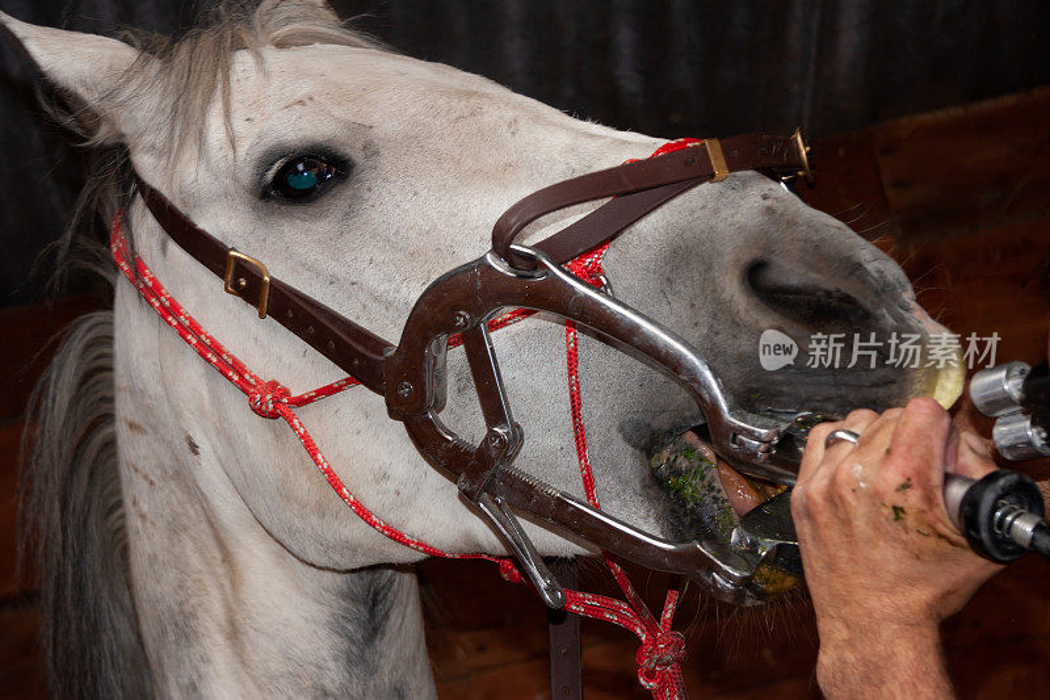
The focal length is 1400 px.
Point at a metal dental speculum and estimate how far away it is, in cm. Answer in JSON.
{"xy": [505, 439], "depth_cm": 86.0}
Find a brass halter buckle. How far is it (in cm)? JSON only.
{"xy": [243, 283], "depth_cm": 90.8}
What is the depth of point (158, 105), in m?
0.952
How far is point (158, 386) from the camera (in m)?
0.994
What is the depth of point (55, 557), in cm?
107.4
